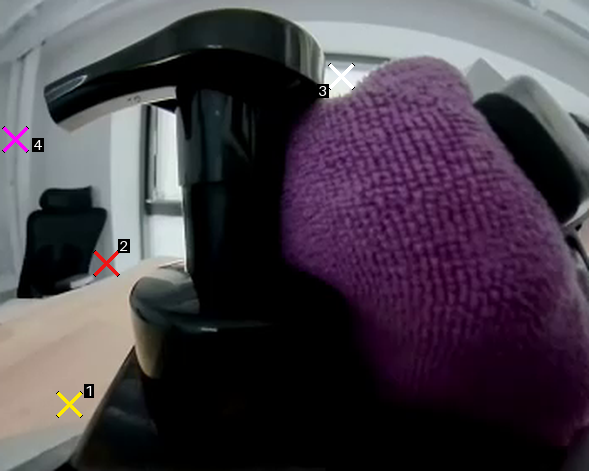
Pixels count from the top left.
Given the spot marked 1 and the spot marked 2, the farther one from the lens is the spot marked 2.
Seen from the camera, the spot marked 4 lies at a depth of 96 centimeters.
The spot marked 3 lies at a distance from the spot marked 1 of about 163 centimeters.
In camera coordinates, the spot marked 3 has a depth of 133 centimeters.
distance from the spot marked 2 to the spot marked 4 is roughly 101 centimeters
